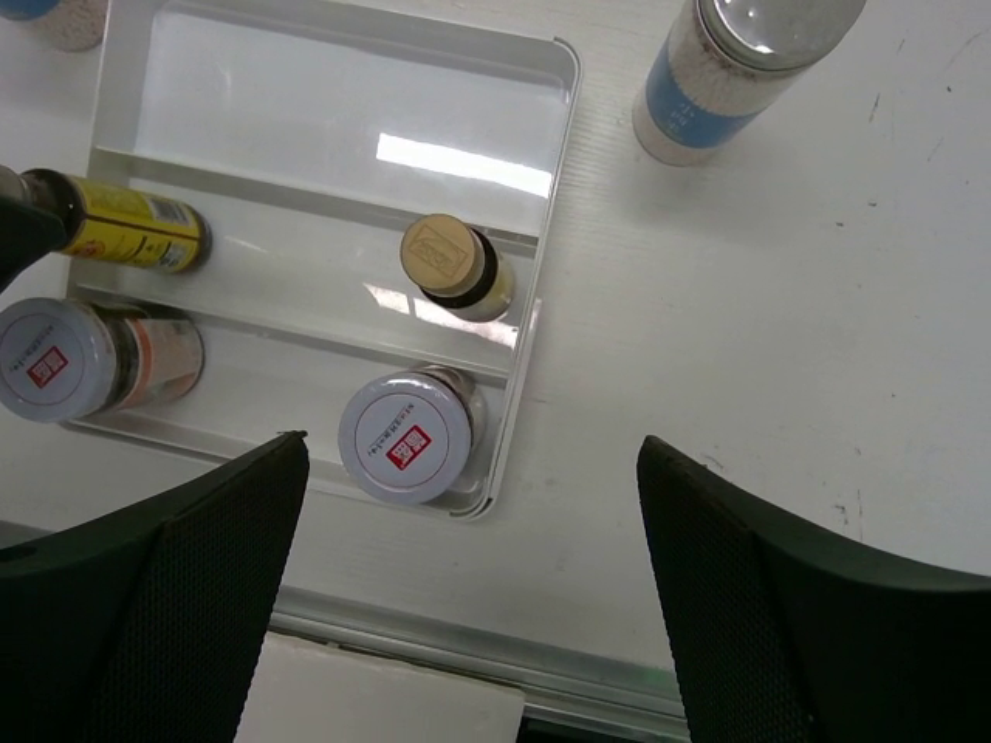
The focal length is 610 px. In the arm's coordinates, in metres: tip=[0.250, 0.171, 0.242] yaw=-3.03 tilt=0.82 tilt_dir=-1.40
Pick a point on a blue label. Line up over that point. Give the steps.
Blue label: pixel (686, 123)
Spot straight below the gripper: (507, 387)
Error right in the image ≈ 0.088 m
Error up in the image ≈ 0.133 m
Image right, in the arm's axes = (cos(yaw), sin(yaw)) = (cos(-3.03), sin(-3.03)) = (-0.994, -0.111)
Image up, in the arm's axes = (-sin(yaw), cos(yaw)) = (0.111, -0.994)
Move = error right × image right + error up × image up = 0.088 × (-0.994, -0.111) + 0.133 × (0.111, -0.994) = (-0.073, -0.142) m
Goal = tip + move = (0.250, 0.171) + (-0.073, -0.142) = (0.177, 0.029) m
Length of the move = √((-0.073)² + (-0.142)²) = 0.160 m
Lined up to begin with (within 0.02 m)? 0.160 ≥ 0.02, so no
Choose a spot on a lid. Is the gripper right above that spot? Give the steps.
Lid: pixel (404, 434)
Spot straight below the gripper: (507, 387)
Error right in the image ≈ -0.044 m
Error up in the image ≈ -0.017 m
Image right, in the arm's axes = (cos(yaw), sin(yaw)) = (cos(-3.03), sin(-3.03)) = (-0.994, -0.111)
Image up, in the arm's axes = (-sin(yaw), cos(yaw)) = (0.111, -0.994)
Move = error right × image right + error up × image up = -0.044 × (-0.994, -0.111) + (-0.017) × (0.111, -0.994) = (0.042, 0.022) m
Goal = tip + move = (0.250, 0.171) + (0.042, 0.022) = (0.292, 0.193) m
Length of the move = √(0.042² + 0.022²) = 0.047 m
Lined up (within 0.02 m)? 0.047 ≥ 0.02, so no
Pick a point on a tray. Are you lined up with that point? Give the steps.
Tray: pixel (318, 124)
Spot straight below the gripper: (507, 387)
Error right in the image ≈ -0.118 m
Error up in the image ≈ 0.156 m
Image right, in the arm's axes = (cos(yaw), sin(yaw)) = (cos(-3.03), sin(-3.03)) = (-0.994, -0.111)
Image up, in the arm's axes = (-sin(yaw), cos(yaw)) = (0.111, -0.994)
Move = error right × image right + error up × image up = -0.118 × (-0.994, -0.111) + 0.156 × (0.111, -0.994) = (0.135, -0.142) m
Goal = tip + move = (0.250, 0.171) + (0.135, -0.142) = (0.385, 0.029) m
Length of the move = √(0.135² + (-0.142)²) = 0.196 m
Lined up (within 0.02 m)? 0.196 ≥ 0.02, so no
